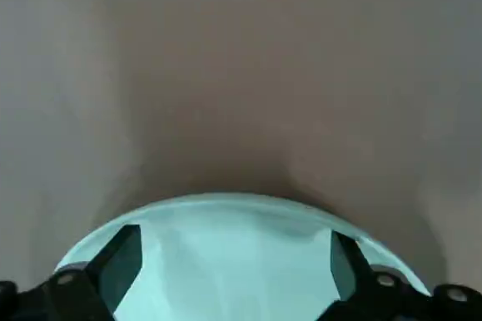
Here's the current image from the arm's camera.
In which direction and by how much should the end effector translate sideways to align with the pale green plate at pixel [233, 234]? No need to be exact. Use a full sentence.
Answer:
The lateral offset of the pale green plate at pixel [233, 234] from the gripper fingertips is 2 mm left.
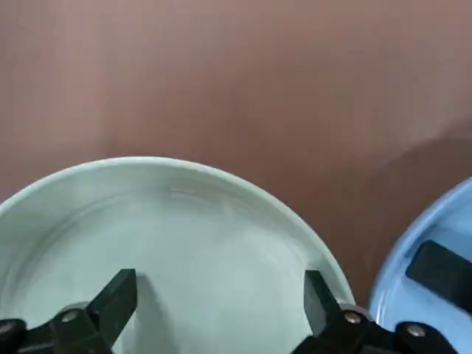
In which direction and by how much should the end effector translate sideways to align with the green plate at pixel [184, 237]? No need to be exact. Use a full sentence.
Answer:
The lateral offset of the green plate at pixel [184, 237] from the gripper fingertips is 18 mm left.
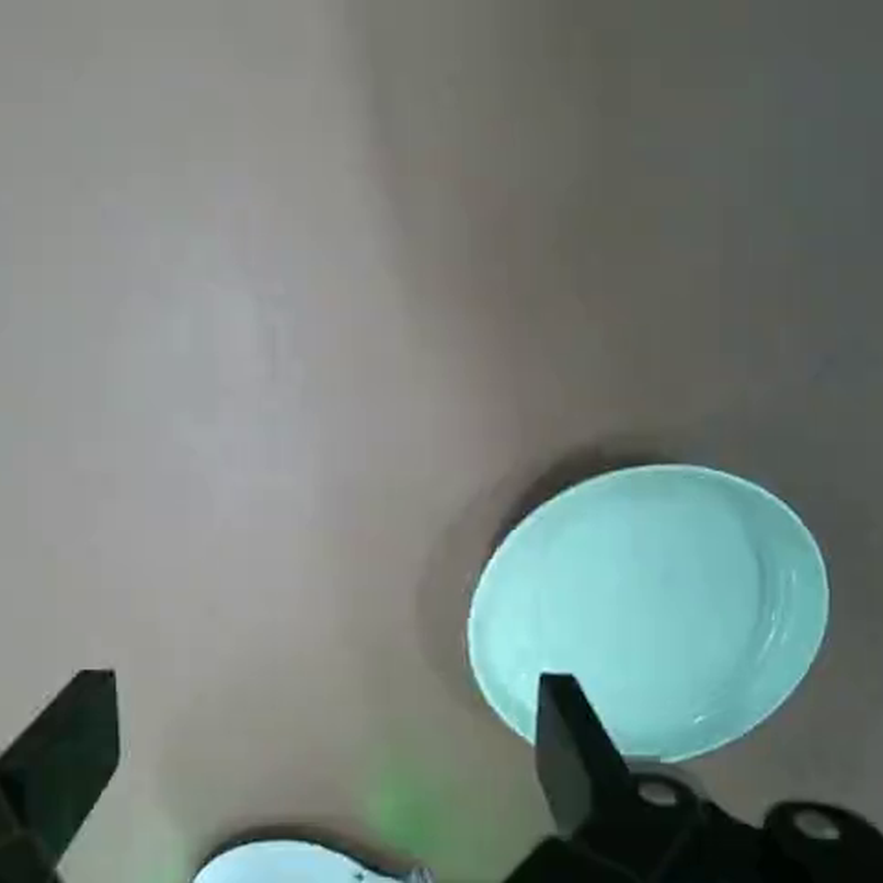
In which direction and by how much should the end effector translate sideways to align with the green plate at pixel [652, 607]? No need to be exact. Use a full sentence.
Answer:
The lateral offset of the green plate at pixel [652, 607] from the gripper fingertips is 168 mm right.
